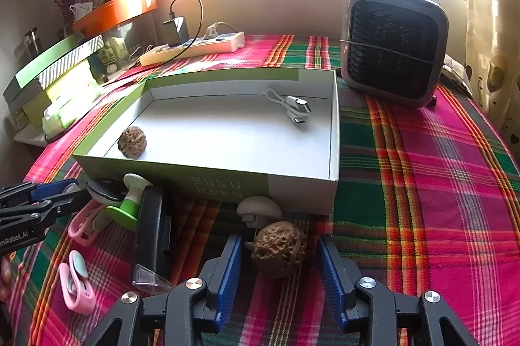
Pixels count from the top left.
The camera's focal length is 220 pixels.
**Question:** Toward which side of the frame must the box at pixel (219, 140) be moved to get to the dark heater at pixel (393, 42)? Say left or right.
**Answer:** Right.

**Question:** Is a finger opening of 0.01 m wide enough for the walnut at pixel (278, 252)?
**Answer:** No.

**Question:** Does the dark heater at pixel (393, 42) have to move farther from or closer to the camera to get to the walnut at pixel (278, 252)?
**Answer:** Closer.

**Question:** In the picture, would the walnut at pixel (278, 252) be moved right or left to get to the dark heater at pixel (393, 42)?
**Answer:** Right.

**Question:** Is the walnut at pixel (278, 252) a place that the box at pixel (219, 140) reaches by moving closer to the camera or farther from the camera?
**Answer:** Closer.

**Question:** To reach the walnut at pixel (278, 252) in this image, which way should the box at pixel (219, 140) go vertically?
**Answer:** Down.

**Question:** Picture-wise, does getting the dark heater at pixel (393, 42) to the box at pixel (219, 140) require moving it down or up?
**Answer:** Down.

